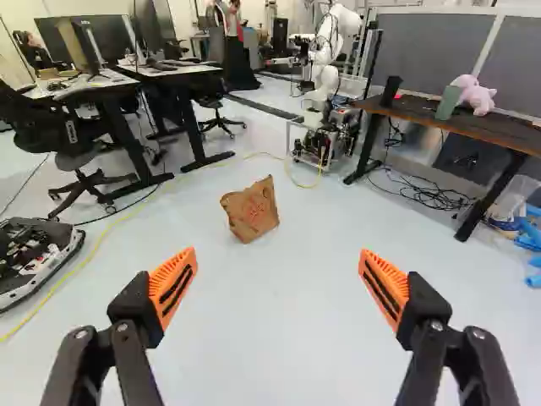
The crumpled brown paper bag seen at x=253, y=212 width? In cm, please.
Around 33.0 cm across.
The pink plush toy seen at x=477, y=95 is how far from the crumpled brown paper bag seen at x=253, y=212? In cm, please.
I'd say 154.6 cm.
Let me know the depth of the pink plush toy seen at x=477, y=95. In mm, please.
1197 mm, roughly.
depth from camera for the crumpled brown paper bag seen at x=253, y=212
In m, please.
Somewhere near 1.256 m.
